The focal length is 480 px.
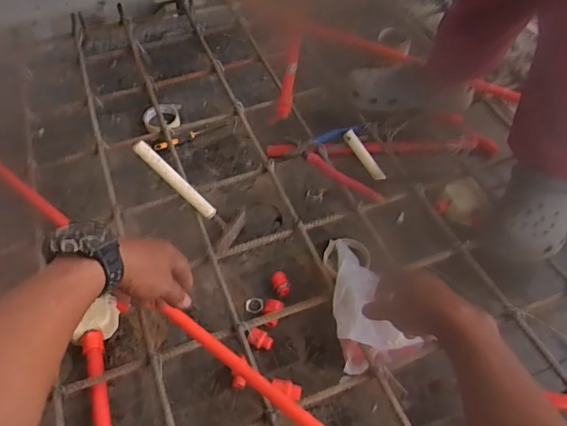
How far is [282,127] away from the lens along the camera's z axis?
1.096 metres

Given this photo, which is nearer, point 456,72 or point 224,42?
point 456,72

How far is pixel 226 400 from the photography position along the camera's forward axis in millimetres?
775

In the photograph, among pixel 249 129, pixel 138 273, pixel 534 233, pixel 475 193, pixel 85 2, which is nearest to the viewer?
pixel 138 273

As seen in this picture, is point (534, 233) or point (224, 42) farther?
point (224, 42)

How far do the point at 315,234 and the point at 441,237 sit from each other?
0.247 meters

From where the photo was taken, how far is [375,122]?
110.3 centimetres

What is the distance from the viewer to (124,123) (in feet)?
3.977

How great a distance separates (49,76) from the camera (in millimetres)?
1267

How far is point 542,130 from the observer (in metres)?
0.796

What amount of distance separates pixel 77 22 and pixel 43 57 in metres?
0.135

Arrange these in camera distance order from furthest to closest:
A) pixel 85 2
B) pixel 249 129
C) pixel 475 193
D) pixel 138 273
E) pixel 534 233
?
pixel 85 2
pixel 249 129
pixel 475 193
pixel 534 233
pixel 138 273

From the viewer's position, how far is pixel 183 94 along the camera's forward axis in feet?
4.091

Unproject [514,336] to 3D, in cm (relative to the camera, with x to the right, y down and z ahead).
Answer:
(39.6, 21.2, 81.8)

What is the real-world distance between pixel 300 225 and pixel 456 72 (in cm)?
47.5

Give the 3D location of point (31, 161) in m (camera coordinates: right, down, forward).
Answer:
(-0.529, -0.108, 1.001)

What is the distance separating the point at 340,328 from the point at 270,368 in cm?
15.0

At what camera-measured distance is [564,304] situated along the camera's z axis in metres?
0.857

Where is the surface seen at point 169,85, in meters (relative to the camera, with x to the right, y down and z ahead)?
(-0.298, -0.333, 1.250)

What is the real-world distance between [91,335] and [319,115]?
31.72 inches

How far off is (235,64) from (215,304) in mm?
708

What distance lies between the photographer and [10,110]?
3.738 ft

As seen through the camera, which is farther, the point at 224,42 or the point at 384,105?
the point at 224,42
